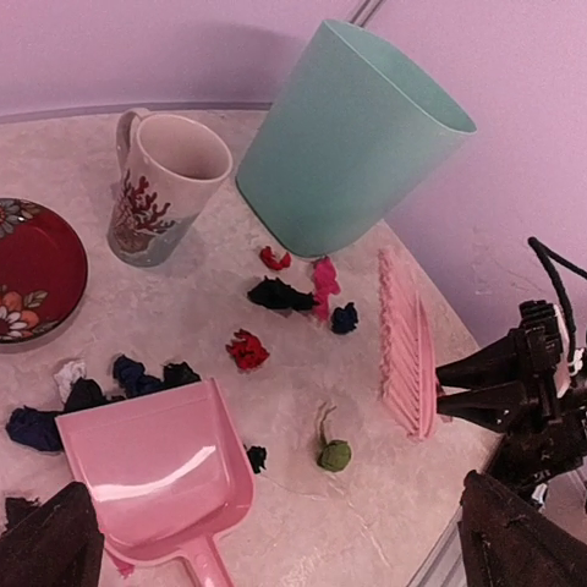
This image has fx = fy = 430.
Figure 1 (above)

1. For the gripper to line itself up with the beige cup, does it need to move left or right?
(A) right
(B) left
(B) left
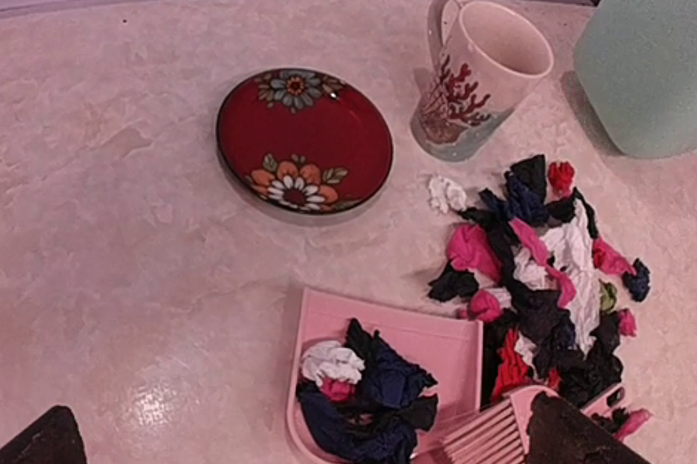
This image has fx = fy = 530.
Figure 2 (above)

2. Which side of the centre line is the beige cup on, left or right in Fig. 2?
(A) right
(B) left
(A) right
